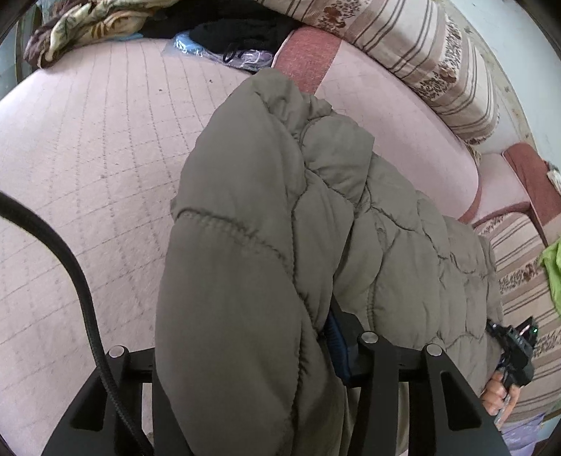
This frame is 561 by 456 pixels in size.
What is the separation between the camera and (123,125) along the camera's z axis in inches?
8.35

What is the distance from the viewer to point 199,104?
0.293 m

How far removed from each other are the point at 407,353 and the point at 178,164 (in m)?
0.263

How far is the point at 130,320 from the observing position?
0.138m

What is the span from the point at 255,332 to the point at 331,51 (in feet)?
1.726

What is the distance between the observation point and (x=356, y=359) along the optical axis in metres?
0.066

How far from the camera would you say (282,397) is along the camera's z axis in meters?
0.059

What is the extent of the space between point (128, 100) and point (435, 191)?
29.42 inches

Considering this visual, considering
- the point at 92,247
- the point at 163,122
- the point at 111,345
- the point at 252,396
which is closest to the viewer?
the point at 252,396

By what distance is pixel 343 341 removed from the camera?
2.92 inches

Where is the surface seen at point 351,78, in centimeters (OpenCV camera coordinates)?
(15.3, -32.0, 38.4)

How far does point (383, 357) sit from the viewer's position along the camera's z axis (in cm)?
6.1

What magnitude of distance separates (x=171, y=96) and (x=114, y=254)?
25.9 cm

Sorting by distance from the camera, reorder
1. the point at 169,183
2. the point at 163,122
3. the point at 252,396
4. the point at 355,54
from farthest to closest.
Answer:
the point at 355,54 > the point at 163,122 > the point at 169,183 > the point at 252,396

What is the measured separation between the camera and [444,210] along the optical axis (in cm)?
57.9

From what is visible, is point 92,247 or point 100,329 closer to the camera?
point 100,329

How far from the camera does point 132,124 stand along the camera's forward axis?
0.721 feet

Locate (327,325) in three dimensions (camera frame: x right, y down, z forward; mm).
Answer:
(21, 42, 89)

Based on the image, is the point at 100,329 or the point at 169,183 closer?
the point at 100,329

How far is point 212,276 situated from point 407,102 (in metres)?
0.578

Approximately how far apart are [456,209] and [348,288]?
70.9cm

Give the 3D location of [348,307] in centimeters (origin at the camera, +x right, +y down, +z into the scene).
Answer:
(4.6, 5.3, 13.8)

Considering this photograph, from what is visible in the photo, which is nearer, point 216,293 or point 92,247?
point 216,293
